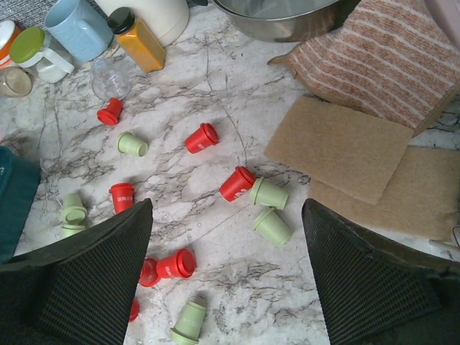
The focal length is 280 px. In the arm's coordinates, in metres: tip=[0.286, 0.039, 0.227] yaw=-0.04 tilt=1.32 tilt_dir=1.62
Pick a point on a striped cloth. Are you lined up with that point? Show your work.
Striped cloth: pixel (389, 66)
Spot straight below the gripper: (286, 259)
Gap right in the picture: about 0.142 m
Gap up in the picture: about 0.200 m
Picture right, in the arm's axes = (cos(yaw), sin(yaw)) = (cos(-0.04), sin(-0.04)) = (0.999, -0.040)
Picture up, in the arm's axes = (-sin(yaw), cos(yaw)) = (0.040, 0.999)
Move = gap right * picture right + gap up * picture up = 0.142 * (0.999, -0.040) + 0.200 * (0.040, 0.999) = (0.150, 0.194) m
Goal = tip + move = (0.286, 0.039) + (0.150, 0.194) = (0.436, 0.233) m
Length of the move = sqrt(0.150^2 + 0.194^2) = 0.245 m
Lined up (within 0.02 m)? 0.245 >= 0.02, so no
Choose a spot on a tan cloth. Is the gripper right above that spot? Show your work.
Tan cloth: pixel (348, 149)
Spot straight below the gripper: (286, 259)
Gap right in the picture: about 0.086 m
Gap up in the picture: about 0.120 m
Picture right, in the arm's axes = (cos(yaw), sin(yaw)) = (cos(-0.04), sin(-0.04)) = (0.999, -0.040)
Picture up, in the arm's axes = (-sin(yaw), cos(yaw)) = (0.040, 0.999)
Move = gap right * picture right + gap up * picture up = 0.086 * (0.999, -0.040) + 0.120 * (0.040, 0.999) = (0.091, 0.116) m
Goal = tip + move = (0.286, 0.039) + (0.091, 0.116) = (0.377, 0.155) m
Length of the move = sqrt(0.091^2 + 0.116^2) = 0.147 m
Lined up (within 0.02 m)? 0.147 >= 0.02, so no
